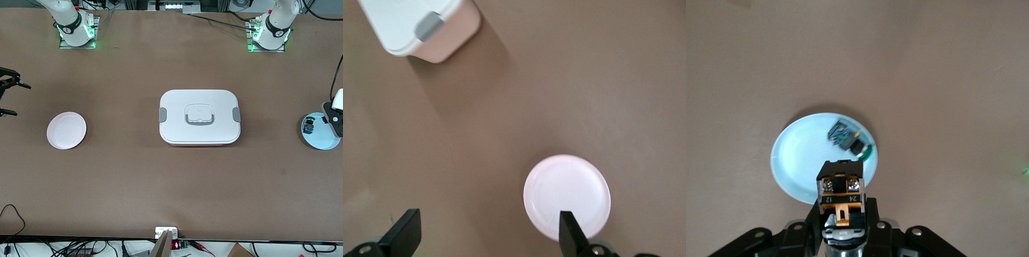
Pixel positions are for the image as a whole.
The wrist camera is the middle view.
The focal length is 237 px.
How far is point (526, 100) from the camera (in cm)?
57.1
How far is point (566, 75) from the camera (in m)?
0.543
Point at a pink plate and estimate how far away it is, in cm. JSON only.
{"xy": [567, 196], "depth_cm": 51.8}
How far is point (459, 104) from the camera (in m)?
0.634
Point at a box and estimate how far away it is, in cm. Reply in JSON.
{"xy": [415, 13], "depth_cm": 50.2}
